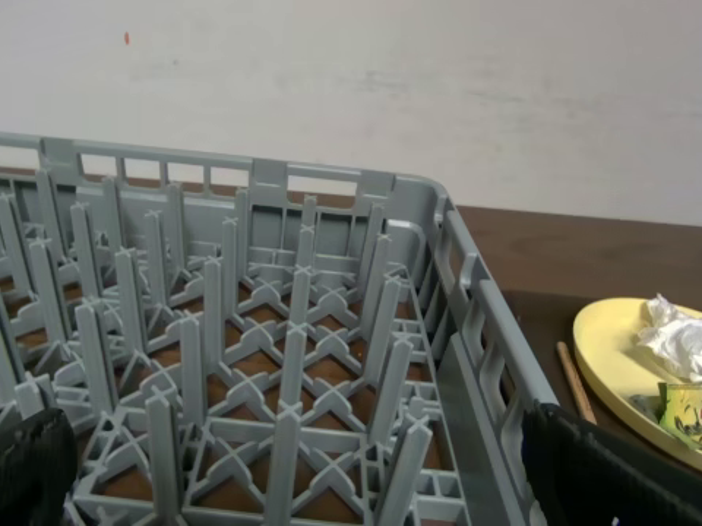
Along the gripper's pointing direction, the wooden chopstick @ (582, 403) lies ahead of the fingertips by one hundred seventy-five millimetres.
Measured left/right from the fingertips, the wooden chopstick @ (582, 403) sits one hundred ninety-three millimetres to the right.
